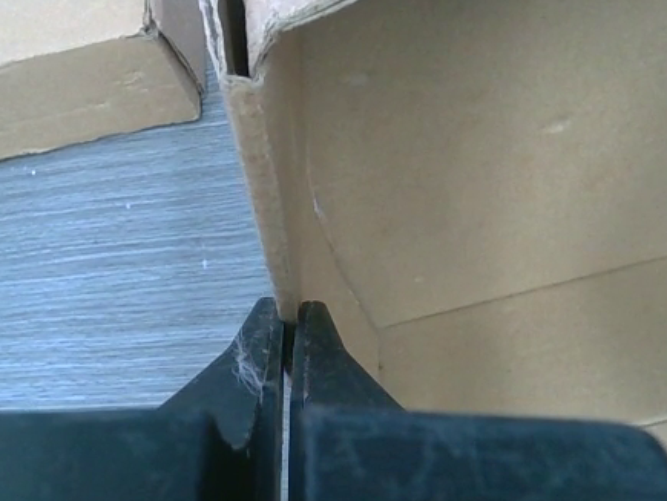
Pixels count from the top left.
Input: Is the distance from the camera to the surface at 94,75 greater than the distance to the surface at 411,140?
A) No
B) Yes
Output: B
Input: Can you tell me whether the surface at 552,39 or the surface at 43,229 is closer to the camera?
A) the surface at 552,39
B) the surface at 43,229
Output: A
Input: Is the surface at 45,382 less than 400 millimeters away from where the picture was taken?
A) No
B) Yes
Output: B
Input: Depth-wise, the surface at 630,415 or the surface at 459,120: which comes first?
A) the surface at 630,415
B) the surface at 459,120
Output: B
